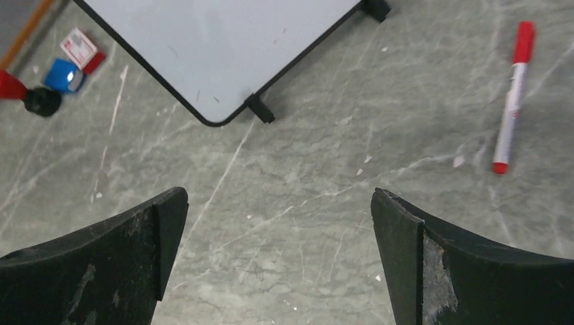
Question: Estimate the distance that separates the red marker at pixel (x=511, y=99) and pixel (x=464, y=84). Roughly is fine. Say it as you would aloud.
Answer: Four centimetres

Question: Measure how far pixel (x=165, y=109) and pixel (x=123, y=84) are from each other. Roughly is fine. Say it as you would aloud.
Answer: Eight centimetres

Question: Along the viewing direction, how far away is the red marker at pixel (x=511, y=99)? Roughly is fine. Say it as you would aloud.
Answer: Twenty-seven centimetres

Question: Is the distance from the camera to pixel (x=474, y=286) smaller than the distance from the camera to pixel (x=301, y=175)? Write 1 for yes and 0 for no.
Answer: 1

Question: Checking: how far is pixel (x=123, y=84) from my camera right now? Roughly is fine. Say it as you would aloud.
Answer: Forty-three centimetres

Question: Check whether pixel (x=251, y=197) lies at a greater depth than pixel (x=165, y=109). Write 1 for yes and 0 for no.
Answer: 0

